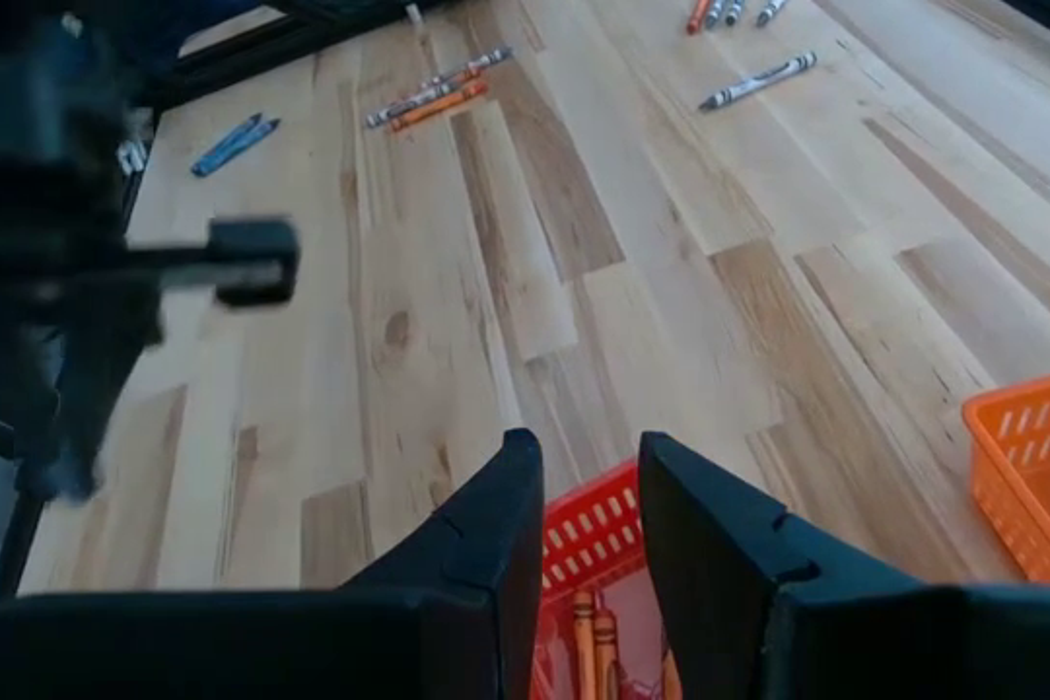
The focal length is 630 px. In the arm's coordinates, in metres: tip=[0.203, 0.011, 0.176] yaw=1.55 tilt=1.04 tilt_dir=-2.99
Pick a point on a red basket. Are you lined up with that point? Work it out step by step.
Red basket: at (594, 531)
Where the gripper would land if it went straight down: (693, 672)
Gap right in the image ≈ -0.031 m
Gap up in the image ≈ 0.049 m
Image right, in the arm's axes = (cos(yaw), sin(yaw)) = (cos(1.55), sin(1.55)) = (0.021, 1.000)
Image up, in the arm's axes = (-sin(yaw), cos(yaw)) = (-1.000, 0.021)
Move = gap right * image right + gap up * image up = -0.031 * (0.021, 1.000) + 0.049 * (-1.000, 0.021) = (-0.050, -0.030) m
New position = tip + move = (0.203, 0.011) + (-0.050, -0.030) = (0.153, -0.019) m
Length of the move = sqrt((-0.050)^2 + (-0.030)^2) = 0.058 m
Lined up (within 0.02 m)? 0.058 >= 0.02, so no
